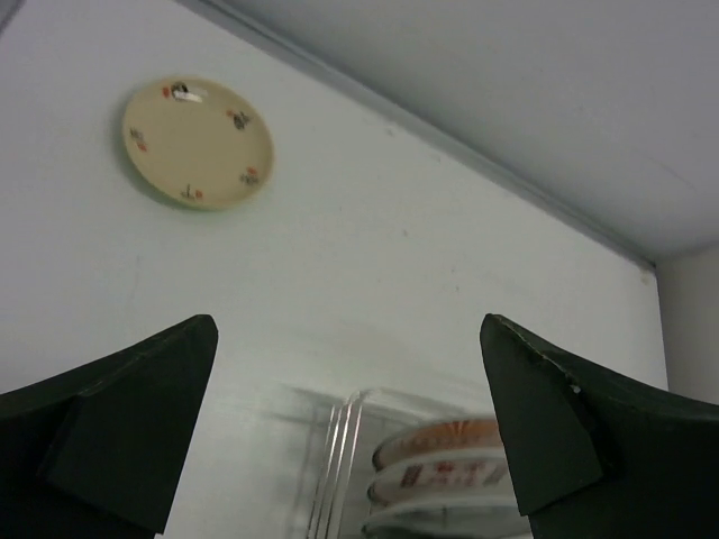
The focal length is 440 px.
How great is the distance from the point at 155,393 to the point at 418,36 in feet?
1.804

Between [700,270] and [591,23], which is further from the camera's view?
[700,270]

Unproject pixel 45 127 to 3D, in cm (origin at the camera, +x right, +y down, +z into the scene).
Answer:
(-28.1, -13.1, 38.4)

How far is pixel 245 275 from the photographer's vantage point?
0.446m

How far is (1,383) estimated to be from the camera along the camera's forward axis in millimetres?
331

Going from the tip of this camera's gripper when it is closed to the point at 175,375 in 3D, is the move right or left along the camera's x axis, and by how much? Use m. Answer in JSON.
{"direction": "left", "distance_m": 0.045}

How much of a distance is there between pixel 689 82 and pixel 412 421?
0.529m

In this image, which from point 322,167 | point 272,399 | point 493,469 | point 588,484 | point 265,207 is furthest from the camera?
point 322,167

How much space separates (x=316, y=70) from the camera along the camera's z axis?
550mm

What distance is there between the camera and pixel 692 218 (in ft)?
2.453

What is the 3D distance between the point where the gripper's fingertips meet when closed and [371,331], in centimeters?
36.1

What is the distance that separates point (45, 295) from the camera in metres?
0.357

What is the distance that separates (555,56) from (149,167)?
1.579 feet

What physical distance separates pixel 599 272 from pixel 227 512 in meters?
0.698

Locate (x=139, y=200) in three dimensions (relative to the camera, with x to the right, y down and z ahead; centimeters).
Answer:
(-21.0, -7.1, 41.0)

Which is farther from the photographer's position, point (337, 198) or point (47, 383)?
point (337, 198)

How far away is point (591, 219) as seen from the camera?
794 millimetres

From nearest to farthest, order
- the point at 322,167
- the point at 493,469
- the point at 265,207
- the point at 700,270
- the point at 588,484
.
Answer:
the point at 588,484, the point at 493,469, the point at 265,207, the point at 322,167, the point at 700,270

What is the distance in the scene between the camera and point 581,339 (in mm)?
704

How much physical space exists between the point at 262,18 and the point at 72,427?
575mm

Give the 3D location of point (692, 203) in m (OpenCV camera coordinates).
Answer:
(0.545, -0.119, 0.717)

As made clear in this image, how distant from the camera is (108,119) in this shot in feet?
1.350

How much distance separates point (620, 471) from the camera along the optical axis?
0.068m

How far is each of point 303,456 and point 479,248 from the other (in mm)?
369

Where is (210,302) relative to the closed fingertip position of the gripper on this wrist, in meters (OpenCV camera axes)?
(-0.141, 0.010, 0.273)

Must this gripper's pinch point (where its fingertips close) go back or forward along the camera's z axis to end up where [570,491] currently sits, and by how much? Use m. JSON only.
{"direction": "back", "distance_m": 0.065}

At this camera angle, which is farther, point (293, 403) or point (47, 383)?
point (293, 403)
